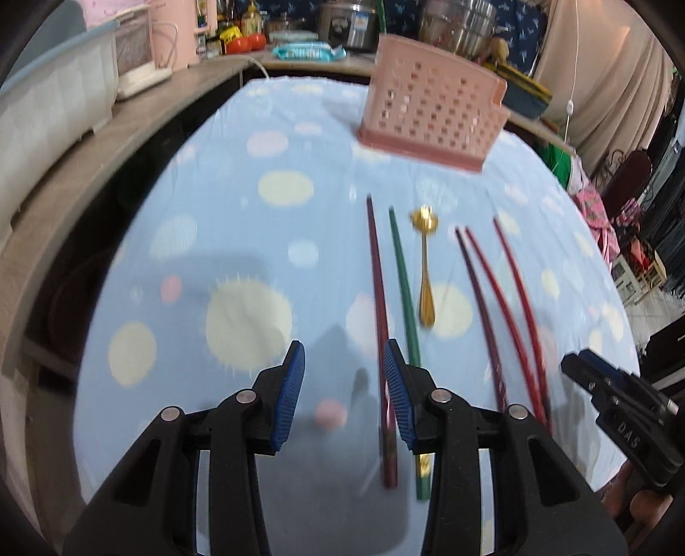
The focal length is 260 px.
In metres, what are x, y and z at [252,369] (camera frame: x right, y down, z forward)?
(-0.056, 0.056, 0.148)

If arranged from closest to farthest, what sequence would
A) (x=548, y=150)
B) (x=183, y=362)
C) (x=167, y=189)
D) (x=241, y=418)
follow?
(x=241, y=418) → (x=183, y=362) → (x=167, y=189) → (x=548, y=150)

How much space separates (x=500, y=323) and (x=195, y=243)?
0.262 m

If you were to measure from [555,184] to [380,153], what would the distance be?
1.356 feet

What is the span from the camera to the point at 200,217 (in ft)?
0.669

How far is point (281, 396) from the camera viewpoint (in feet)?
0.261

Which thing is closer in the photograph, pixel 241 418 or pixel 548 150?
pixel 241 418

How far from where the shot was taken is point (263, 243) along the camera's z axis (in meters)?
0.199

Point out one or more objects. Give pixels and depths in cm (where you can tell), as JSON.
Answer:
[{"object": "wooden shelf", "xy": [86, 170]}, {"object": "pink perforated utensil holder", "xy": [433, 111], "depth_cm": 25.0}, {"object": "gold flower-headed spoon", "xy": [425, 265], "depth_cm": 21.2}]

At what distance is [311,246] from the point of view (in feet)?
0.669

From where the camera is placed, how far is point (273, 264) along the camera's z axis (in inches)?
7.50

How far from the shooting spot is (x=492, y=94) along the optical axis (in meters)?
0.221

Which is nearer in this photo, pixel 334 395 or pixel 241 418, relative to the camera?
pixel 241 418

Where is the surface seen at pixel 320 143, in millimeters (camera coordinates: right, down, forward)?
(-27, -159, 284)

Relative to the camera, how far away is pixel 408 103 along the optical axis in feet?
0.804

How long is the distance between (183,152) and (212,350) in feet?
0.838

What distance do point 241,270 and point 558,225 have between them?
42.3 centimetres

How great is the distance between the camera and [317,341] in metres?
0.165
